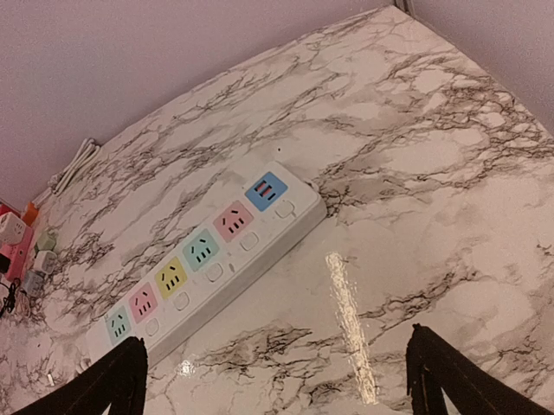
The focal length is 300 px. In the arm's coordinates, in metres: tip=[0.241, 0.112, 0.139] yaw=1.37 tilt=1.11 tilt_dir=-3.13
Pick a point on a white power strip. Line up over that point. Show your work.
White power strip: pixel (239, 242)
Where the gripper would land: (344, 370)
Offset right in the picture ≈ -0.076 m
Offset up in the picture ≈ 0.114 m
Picture right, in the arm's axes = (cos(yaw), sin(yaw)) = (cos(1.37), sin(1.37)) = (0.199, 0.980)
Picture up, in the arm's axes = (-sin(yaw), cos(yaw)) = (-0.980, 0.199)
Move = offset right × picture right + offset up × picture up = -0.076 × (0.199, 0.980) + 0.114 × (-0.980, 0.199) = (-0.127, -0.052) m
New position = tip + move = (0.241, 0.112) + (-0.127, -0.052) = (0.114, 0.060) m
Distance to move = √((-0.127)² + (-0.052)²) = 0.137 m
Already lined up (within 0.02 m)? 0.137 ≥ 0.02, so no
